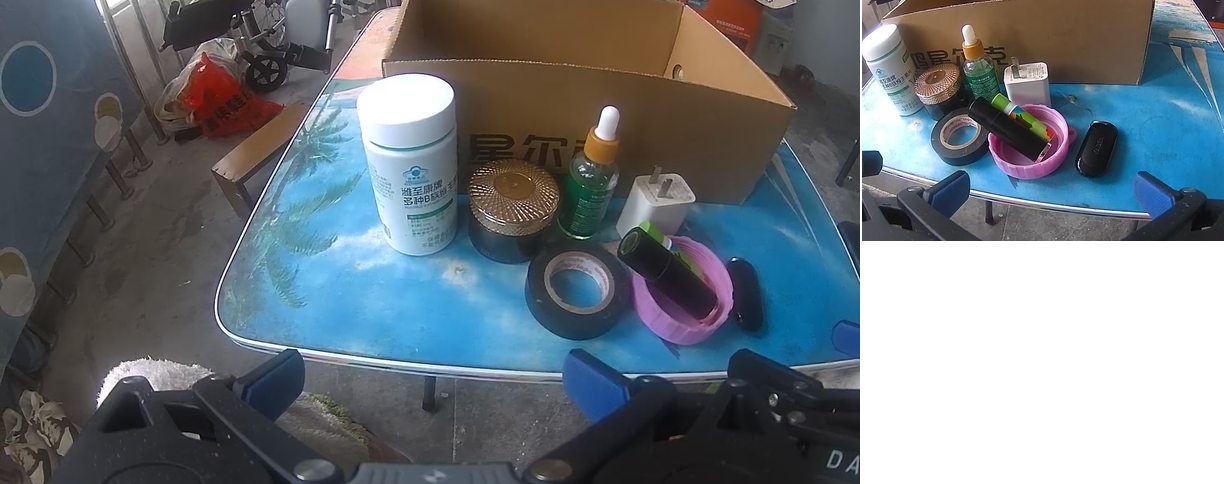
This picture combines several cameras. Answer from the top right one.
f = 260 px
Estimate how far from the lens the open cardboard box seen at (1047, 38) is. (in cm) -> I'd estimate 26.9 cm.
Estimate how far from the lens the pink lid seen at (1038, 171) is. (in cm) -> I'd estimate 22.2 cm.
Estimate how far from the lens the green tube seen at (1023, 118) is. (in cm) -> I'd estimate 24.0 cm.
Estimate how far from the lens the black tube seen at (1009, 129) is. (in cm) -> I'd estimate 22.8 cm.
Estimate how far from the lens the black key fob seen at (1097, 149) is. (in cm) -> I'd estimate 23.4 cm.
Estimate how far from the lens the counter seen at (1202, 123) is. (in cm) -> I'd estimate 25.9 cm.
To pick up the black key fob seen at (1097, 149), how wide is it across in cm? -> 3.0 cm, roughly.
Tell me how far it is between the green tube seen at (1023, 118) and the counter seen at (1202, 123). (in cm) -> About 20.0 cm apart.
